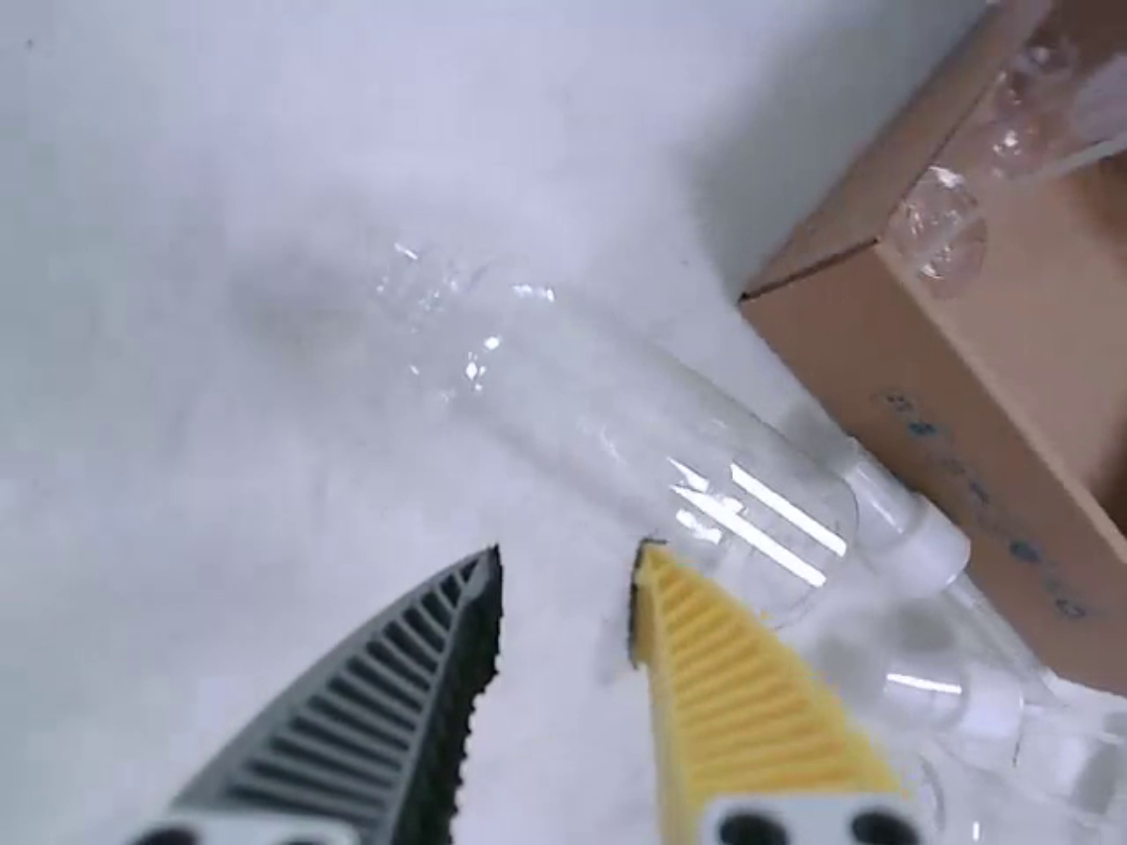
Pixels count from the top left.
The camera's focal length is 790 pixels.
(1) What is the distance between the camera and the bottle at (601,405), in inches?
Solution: The camera is 7.7 inches from the bottle at (601,405).
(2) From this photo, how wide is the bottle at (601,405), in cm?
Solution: I'd say 4.3 centimetres.
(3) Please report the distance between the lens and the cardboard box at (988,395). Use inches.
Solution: Roughly 6.9 inches.
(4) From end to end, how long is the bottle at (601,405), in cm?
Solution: Somewhere around 14.2 centimetres.
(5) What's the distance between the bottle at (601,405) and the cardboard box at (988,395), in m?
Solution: Estimated: 0.086 metres.
